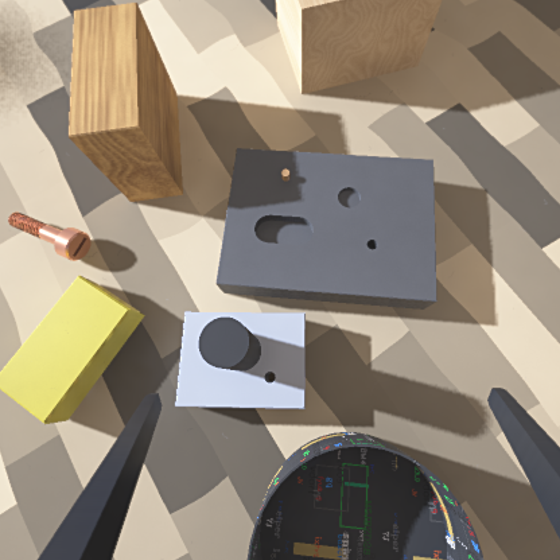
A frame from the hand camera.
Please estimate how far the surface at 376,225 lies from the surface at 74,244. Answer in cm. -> 21.3
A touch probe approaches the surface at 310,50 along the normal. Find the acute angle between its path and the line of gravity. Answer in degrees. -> 90
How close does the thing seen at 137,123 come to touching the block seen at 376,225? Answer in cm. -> 4.4
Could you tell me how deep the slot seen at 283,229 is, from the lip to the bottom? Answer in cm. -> 0.8
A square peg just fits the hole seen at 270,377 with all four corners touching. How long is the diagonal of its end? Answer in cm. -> 0.7
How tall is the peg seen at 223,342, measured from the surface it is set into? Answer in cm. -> 5.2
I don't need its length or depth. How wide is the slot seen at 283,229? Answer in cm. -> 2.1
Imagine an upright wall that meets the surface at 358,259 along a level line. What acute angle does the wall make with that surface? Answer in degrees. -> 90
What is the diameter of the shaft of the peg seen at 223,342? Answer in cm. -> 2.5
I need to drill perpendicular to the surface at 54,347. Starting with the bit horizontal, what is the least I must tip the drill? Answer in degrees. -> 90
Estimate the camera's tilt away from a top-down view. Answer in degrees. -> 16
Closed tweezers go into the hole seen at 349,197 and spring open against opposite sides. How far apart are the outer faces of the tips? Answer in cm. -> 1.6
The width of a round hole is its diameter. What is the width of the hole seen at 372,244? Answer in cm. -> 0.7
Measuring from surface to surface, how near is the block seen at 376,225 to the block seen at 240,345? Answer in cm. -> 1.4
